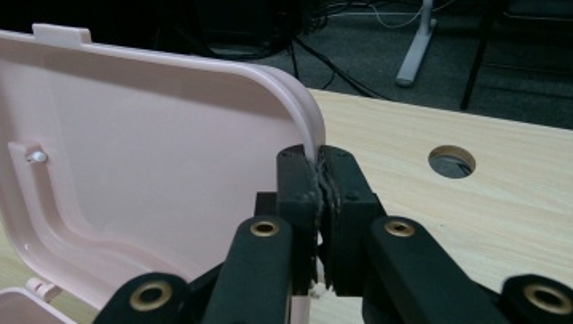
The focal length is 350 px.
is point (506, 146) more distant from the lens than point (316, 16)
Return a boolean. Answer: false
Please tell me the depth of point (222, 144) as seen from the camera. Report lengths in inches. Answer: 6.5
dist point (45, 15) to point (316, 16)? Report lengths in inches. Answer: 51.1
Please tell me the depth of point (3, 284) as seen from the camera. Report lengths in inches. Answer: 14.9
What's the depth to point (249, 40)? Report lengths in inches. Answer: 68.0
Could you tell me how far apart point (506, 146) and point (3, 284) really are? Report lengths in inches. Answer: 22.9
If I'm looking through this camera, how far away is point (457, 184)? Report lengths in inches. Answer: 14.7
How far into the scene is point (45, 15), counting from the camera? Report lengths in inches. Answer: 42.7
